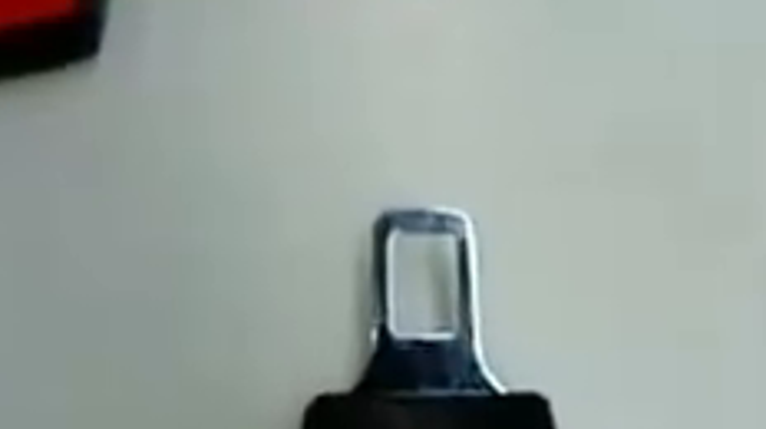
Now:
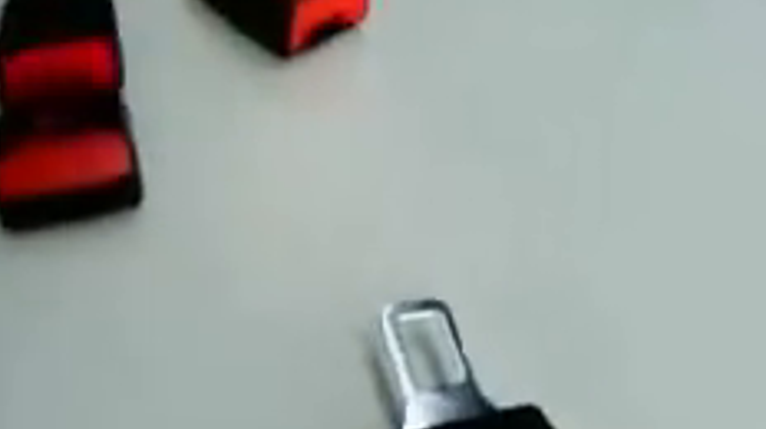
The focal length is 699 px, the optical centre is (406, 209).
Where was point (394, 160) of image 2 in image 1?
[422, 14]
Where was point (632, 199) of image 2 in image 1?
[736, 97]
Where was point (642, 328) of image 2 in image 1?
[716, 275]
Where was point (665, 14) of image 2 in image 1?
out of view
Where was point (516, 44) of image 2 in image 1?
out of view
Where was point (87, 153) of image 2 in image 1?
out of view
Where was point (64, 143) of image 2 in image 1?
out of view
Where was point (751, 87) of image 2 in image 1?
out of view
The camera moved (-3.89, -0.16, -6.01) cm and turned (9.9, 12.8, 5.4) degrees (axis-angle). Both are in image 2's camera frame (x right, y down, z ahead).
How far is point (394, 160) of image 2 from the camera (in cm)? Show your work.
In image 1: (422, 14)
Lens distortion: small
With the camera's turn undone = (422, 14) rotated by (-9.9, -12.8, -5.4) degrees = (253, 144)
Disparity in x = 253 - 394 = -141 px
Pixels from centre = 253 - 406 = -153 px
Depth = (focal length * move right - pixels from centre * move ahead) / disparity = (699 * (-3.89) - (-153) * (-6.01)) / (-141) = (-2719.11 - 919.53) / (-141) = -3638.64 / (-141) = 25.8 cm
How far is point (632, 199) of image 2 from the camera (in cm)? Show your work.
In image 1: (736, 97)
Lens distortion: too large to triangulate
Estimated depth ≈ 26.8 cm
